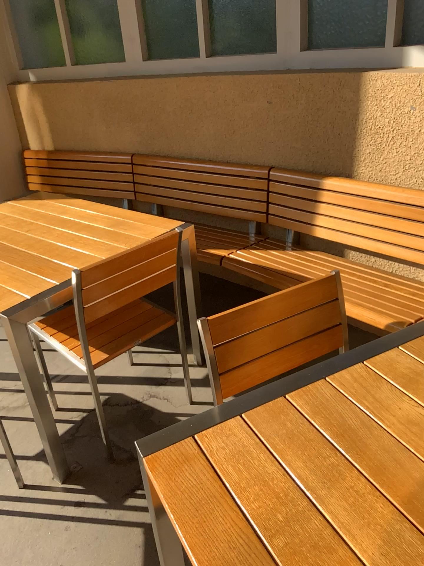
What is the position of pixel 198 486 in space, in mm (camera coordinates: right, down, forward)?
(-25, 369, 851)

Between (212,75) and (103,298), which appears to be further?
(212,75)

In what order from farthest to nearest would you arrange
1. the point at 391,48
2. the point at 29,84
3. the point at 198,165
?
the point at 29,84
the point at 198,165
the point at 391,48

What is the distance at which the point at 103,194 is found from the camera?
335cm

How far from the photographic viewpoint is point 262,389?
1.22 meters

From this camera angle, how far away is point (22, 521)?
1.66 m

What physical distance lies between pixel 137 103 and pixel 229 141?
2.42 feet

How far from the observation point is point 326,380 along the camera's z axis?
1.08 m

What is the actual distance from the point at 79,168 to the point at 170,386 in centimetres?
191

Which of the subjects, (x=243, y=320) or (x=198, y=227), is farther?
(x=198, y=227)

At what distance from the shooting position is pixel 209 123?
2.76 meters

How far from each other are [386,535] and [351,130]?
6.06ft

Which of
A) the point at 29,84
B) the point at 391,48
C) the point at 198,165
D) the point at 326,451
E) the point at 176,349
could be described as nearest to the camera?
the point at 326,451

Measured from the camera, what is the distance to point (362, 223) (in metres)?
2.20

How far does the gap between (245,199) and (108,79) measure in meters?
1.26

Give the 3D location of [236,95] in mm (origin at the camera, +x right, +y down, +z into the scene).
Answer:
(127, -1010, 2564)

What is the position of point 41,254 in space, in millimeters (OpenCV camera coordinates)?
(-677, -107, 1871)

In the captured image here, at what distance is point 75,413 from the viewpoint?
2.12 meters

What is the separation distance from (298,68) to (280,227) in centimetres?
80

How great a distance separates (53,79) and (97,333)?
222 cm

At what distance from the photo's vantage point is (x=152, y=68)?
2.88 meters

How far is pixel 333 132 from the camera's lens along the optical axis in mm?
2258

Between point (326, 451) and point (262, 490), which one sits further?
point (326, 451)
